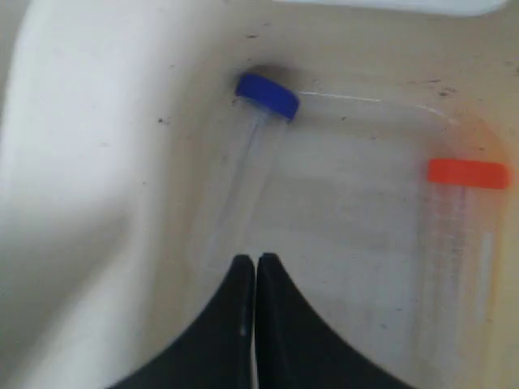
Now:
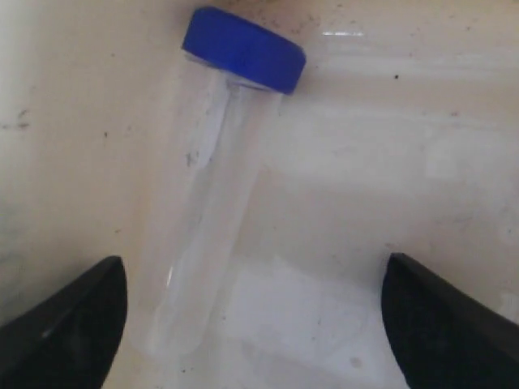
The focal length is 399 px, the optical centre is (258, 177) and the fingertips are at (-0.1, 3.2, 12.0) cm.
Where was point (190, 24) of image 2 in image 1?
[240, 81]
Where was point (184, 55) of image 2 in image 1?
[233, 98]
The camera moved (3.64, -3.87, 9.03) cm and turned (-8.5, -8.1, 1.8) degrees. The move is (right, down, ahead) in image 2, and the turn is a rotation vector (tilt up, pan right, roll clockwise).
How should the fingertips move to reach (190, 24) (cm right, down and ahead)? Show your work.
In image 1: (240, 81)
Lens distortion: small
Corrected for the turn = (240, 81) rotated by (8.5, 8.1, -1.8) degrees = (293, 15)
Disparity in x = 293 - 190 = 103 px
Pixels from centre = 293 - 258 = 35 px
Depth = (focal length * move right - pixels from centre * move ahead) / disparity = (399 * 3.64 - 35 * 9.03) / 103 = (1452.36 - 316.05) / 103 = 1136.31 / 103 = 11.0 cm
Right of the camera = (x - centre x) * depth / focal length = (190 - 258) * 11.0 / 399 = -1.9 cm
Down from the camera = (y - centre y) * depth / focal length = (24 - 177) * 11.0 / 399 = -4.2 cm
Offset = (right, down, depth) - fingertips = (-1.9, -4.2, 11.0) - (-0.1, 3.2, 12.0) = (-1.8, -7.4, -1.0) cm
If I closed now, would that point be between the fingertips? no
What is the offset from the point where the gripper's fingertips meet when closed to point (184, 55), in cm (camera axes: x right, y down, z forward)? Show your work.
In image 1: (233, 98)
Lens distortion: small
Corrected for the turn = (233, 98) rotated by (8.5, 8.1, -1.8) degrees = (286, 34)
Disparity in x = 286 - 184 = 102 px
Pixels from centre = 286 - 258 = 28 px
Depth = (focal length * move right - pixels from centre * move ahead) / disparity = (399 * 3.64 - 28 * 9.03) / 102 = (1452.36 - 252.84) / 102 = 1199.52 / 102 = 11.8 cm
Right of the camera = (x - centre x) * depth / focal length = (184 - 258) * 11.8 / 399 = -2.2 cm
Down from the camera = (y - centre y) * depth / focal length = (55 - 177) * 11.8 / 399 = -3.6 cm
Offset = (right, down, depth) - fingertips = (-2.2, -3.6, 11.8) - (-0.1, 3.2, 12.0) = (-2.1, -6.8, -0.2) cm
If I closed now, would that point be between the fingertips? no
